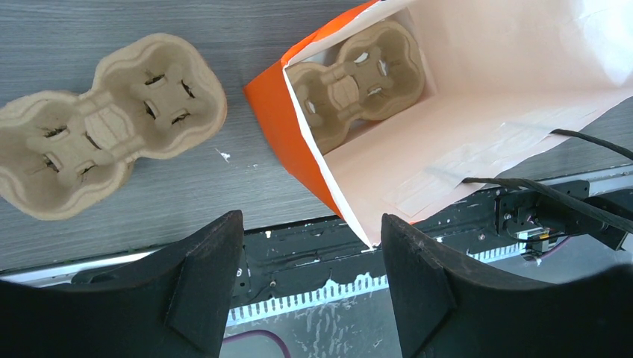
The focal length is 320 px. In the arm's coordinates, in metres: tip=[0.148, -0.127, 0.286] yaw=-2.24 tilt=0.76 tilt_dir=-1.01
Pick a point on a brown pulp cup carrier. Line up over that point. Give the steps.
Brown pulp cup carrier: at (368, 87)
Where the gripper would land: (248, 161)
Offset right in the image ≈ 0.162 m
Offset up in the image ≈ 0.096 m
Image right, in the arm's axes = (cos(yaw), sin(yaw)) = (cos(-2.24), sin(-2.24)) = (-0.620, -0.784)
Image up, in the arm's axes = (-sin(yaw), cos(yaw)) = (0.784, -0.620)
Move = offset right · image right + offset up · image up = 0.162 · (-0.620, -0.784) + 0.096 · (0.784, -0.620) = (-0.025, -0.187) m
New position = tip + move = (0.148, -0.127) + (-0.025, -0.187) = (0.123, -0.314) m
Length of the move = √((-0.025)² + (-0.187)²) = 0.189 m
Lined up already (within 0.02 m)? 0.189 ≥ 0.02, so no
